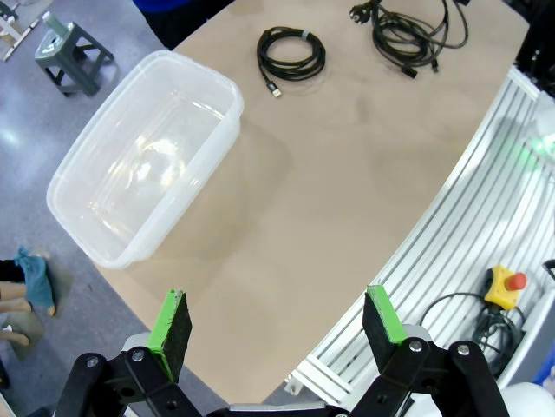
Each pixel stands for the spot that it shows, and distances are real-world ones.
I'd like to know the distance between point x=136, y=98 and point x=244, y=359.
49.0 centimetres

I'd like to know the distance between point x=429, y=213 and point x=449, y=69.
31.8 centimetres

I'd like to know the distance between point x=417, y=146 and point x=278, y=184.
26.0 centimetres

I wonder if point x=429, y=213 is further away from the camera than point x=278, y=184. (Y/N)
Y

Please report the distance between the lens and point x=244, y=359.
47.0 centimetres

